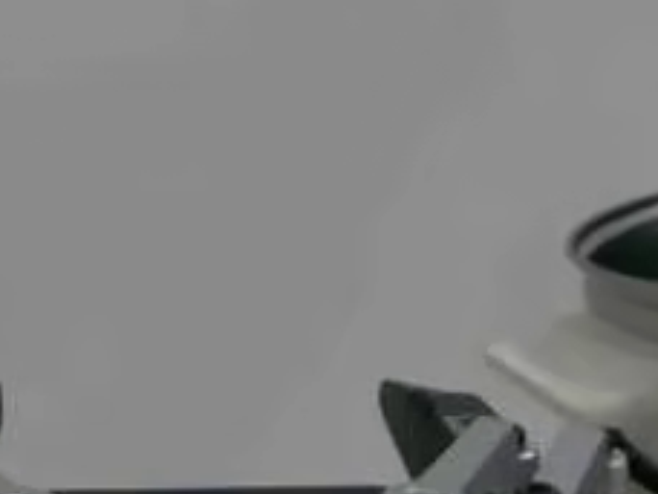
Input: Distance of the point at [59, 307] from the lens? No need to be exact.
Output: Along the camera's viewing axis, the point at [59, 307] is 25 in out.
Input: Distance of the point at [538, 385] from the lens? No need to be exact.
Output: Along the camera's viewing axis, the point at [538, 385] is 14 in out.
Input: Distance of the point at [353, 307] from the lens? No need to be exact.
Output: Along the camera's viewing axis, the point at [353, 307] is 27 in out.
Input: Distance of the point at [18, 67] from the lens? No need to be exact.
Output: Along the camera's viewing axis, the point at [18, 67] is 24 in out.
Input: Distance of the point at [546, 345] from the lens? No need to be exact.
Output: Along the camera's viewing axis, the point at [546, 345] is 15 in out.
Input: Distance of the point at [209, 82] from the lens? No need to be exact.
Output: Along the camera's viewing axis, the point at [209, 82] is 25 in out.
